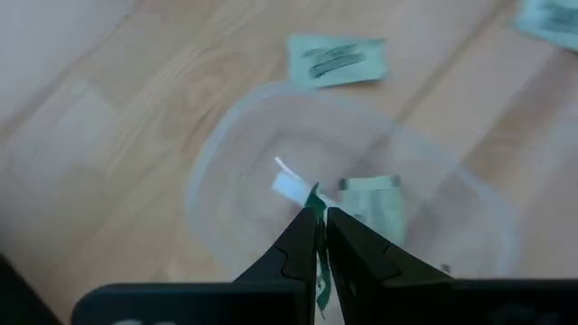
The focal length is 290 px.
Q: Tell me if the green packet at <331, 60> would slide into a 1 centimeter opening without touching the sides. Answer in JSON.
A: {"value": false}
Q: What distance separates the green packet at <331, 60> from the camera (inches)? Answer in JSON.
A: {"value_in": 7.4}
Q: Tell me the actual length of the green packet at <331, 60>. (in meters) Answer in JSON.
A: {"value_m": 0.061}
